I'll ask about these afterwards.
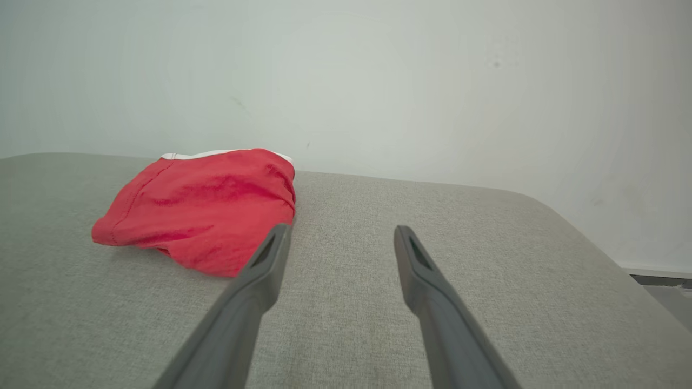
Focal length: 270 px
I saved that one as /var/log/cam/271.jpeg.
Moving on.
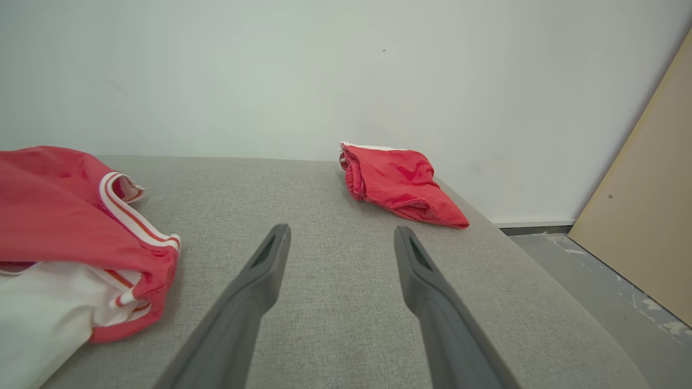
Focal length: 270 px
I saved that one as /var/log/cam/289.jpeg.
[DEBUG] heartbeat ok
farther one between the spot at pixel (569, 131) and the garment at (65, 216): spot at pixel (569, 131)
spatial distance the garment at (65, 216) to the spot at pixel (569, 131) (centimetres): 109.9
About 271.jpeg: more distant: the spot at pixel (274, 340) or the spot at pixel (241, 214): spot at pixel (241, 214)
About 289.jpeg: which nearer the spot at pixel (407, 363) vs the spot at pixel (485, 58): spot at pixel (407, 363)
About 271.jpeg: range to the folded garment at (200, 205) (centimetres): 26.3
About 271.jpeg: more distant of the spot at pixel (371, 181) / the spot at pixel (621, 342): spot at pixel (371, 181)
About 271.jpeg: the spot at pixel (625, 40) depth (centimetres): 47.3
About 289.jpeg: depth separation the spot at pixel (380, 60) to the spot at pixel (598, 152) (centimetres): 26.9
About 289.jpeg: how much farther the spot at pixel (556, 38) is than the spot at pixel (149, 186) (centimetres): 31.8
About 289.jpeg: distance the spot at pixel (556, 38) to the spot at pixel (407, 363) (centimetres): 83.1
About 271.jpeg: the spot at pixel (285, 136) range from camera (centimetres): 62.2
